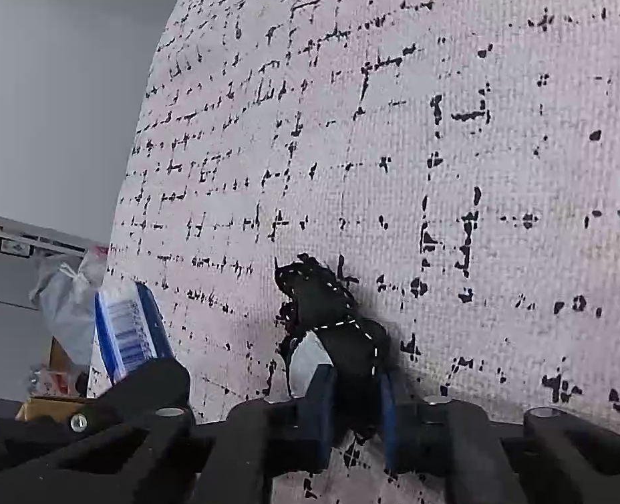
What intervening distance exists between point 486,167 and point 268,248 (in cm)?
11.4

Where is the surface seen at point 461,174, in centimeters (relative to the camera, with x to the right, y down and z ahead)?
(4.5, -2.3, 14.3)

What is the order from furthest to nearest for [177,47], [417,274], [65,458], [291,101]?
[177,47], [291,101], [417,274], [65,458]

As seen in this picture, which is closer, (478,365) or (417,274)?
(478,365)

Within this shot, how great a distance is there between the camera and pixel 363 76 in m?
0.190

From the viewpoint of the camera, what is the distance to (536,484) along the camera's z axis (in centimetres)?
7.0

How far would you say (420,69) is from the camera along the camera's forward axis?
165mm

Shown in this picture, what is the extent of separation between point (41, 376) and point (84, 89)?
1.443m

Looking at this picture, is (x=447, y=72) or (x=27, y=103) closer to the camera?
(x=447, y=72)

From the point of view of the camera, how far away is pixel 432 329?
141 mm

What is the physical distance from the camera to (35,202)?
1173 mm

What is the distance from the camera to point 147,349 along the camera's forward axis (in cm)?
15.1

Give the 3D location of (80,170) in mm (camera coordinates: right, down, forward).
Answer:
(-628, -221, 1247)

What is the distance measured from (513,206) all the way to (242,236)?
0.151 metres

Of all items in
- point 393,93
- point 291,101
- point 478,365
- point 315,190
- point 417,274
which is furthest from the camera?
point 291,101

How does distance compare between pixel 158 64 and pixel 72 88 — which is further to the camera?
pixel 72 88

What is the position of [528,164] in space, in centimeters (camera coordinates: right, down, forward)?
(5.9, -2.4, 12.4)

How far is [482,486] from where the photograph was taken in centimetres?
6.3

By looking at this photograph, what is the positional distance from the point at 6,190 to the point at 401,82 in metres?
1.262

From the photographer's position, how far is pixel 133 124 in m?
1.339

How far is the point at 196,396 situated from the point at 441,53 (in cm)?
21.2

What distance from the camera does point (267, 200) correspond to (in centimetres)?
23.1

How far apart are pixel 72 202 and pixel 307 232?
122.7cm
